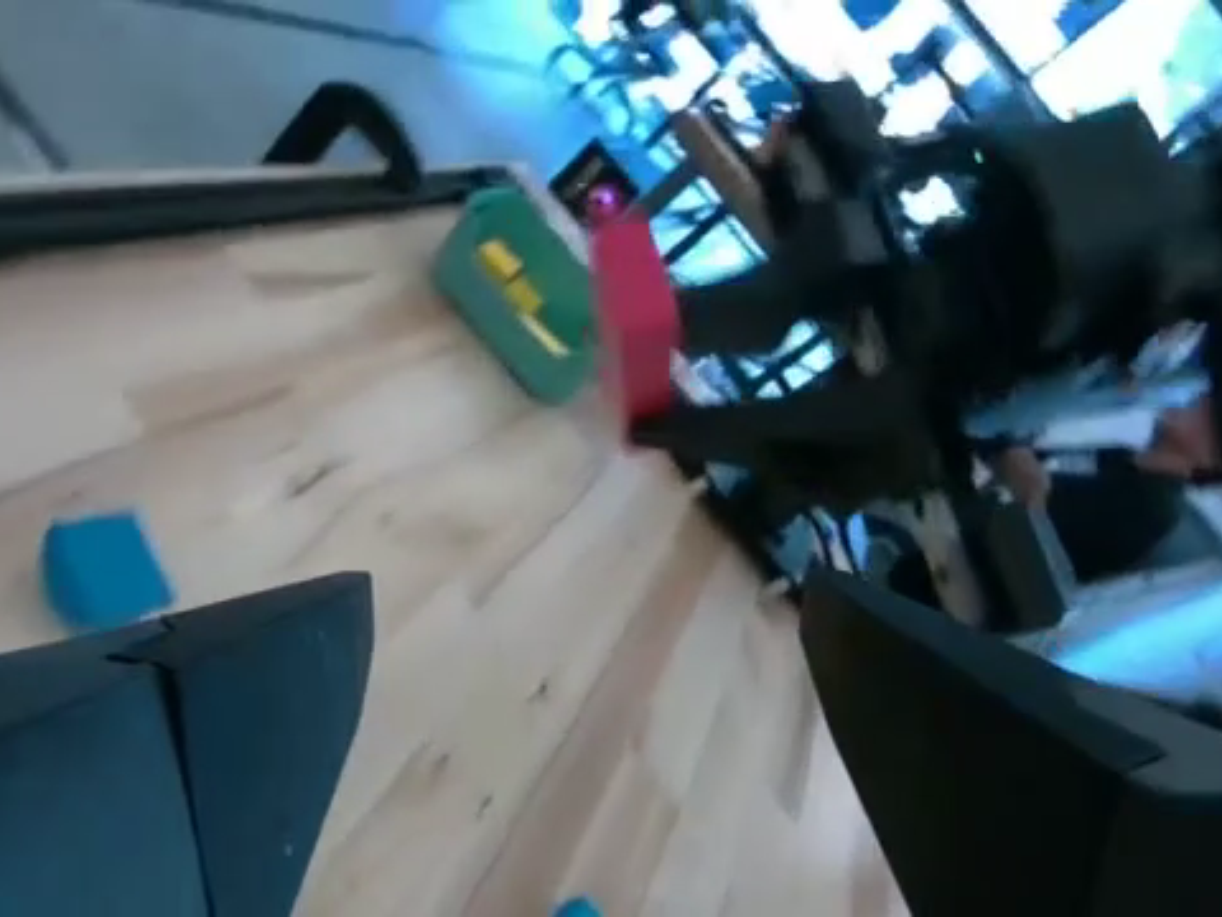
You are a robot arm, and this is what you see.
<question>I'm wondering how far the small blue block near (108,587) is from the red block near (640,319). (Unit: cm) Use a full sentence.</question>
<answer>The vector from the red block near (640,319) to the small blue block near (108,587) has a length of 20.0 centimeters.</answer>
<question>What's the minimum gripper opening that fits around the red block near (640,319) in cm? Use a full sentence.</question>
<answer>The width of the red block near (640,319) is 1.8 centimeters.</answer>
<question>Please, the length of the red block near (640,319) in cm? Use a full sentence.</question>
<answer>The object referred to as the red block near (640,319) is roughly 5.3 centimeters long.</answer>
<question>Which sits closer to the camera, the red block near (640,319) or the small blue block near (108,587), in this frame? Use a full sentence.</question>
<answer>The nearer to the camera, of the red block near (640,319) and the small blue block near (108,587), is the red block.</answer>
